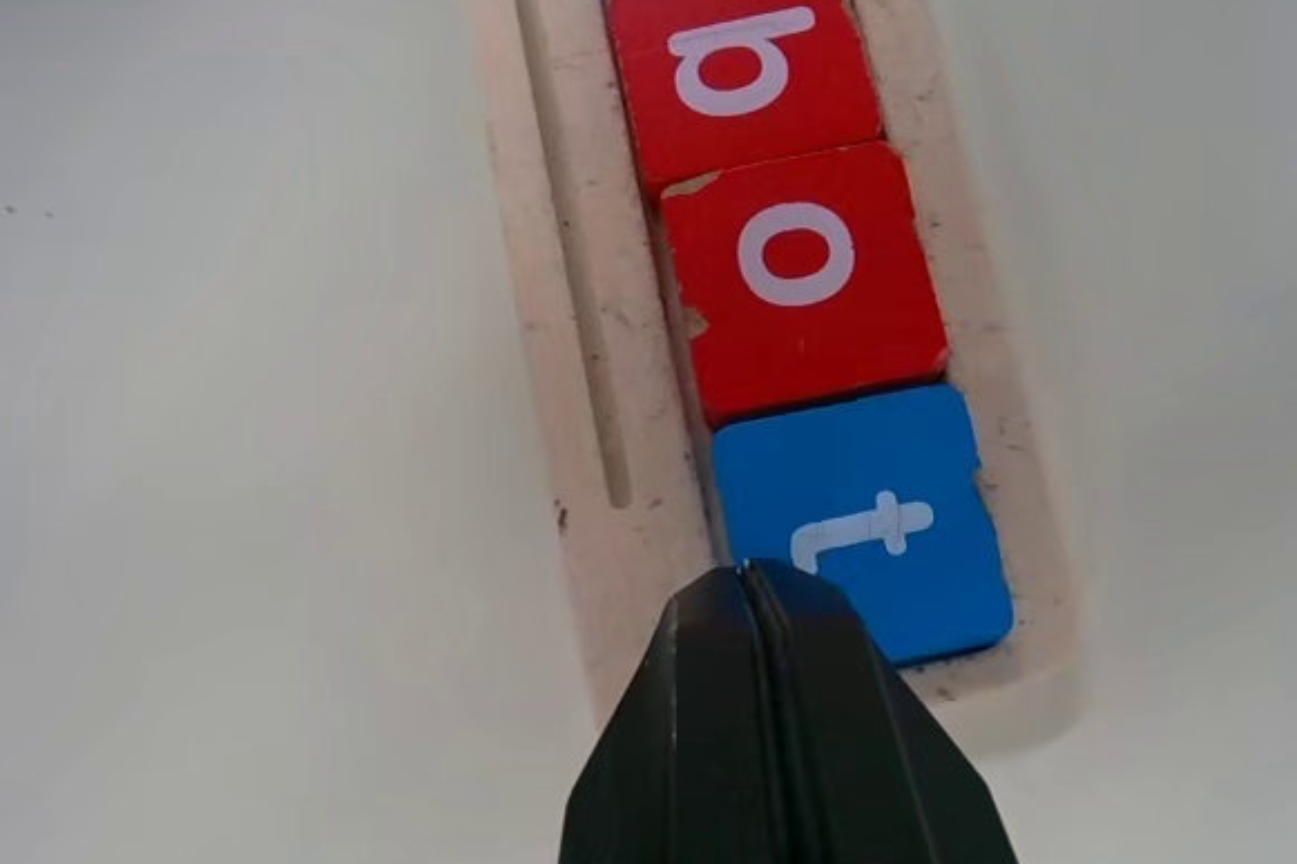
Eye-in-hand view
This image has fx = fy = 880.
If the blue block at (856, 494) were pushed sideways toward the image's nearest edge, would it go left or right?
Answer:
right
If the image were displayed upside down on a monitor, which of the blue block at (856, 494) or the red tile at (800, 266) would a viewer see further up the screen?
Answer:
the blue block
